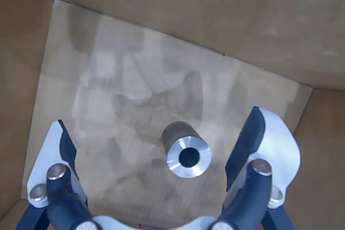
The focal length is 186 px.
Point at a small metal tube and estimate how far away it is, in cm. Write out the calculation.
Location: (188, 157)
Edges: (167, 165), (199, 136)
Apparent span = √((199 − 167)² + (165 − 136)²) = 43 px
True span ≈ 3.6 cm
Distance from the camera = focal length × true span / apparent span = 186 × 3.6 / 43 = 15.6 cm
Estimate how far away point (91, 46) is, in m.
0.182
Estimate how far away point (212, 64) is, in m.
0.192
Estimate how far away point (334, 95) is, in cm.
18.1
